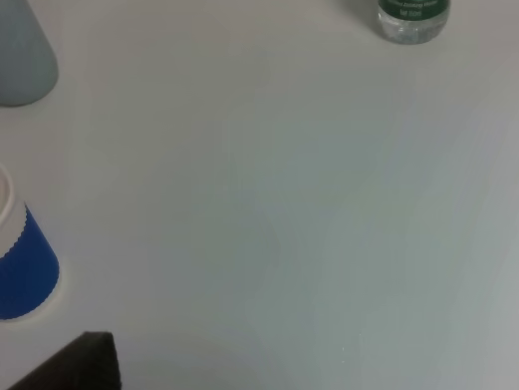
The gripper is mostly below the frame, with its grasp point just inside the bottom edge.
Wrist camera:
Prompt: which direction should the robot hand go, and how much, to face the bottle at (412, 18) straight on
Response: Move 8.5 cm to the right and 4.2 cm up to align with the bottle at (412, 18).

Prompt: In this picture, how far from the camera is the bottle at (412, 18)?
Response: 49.6 cm from the camera.

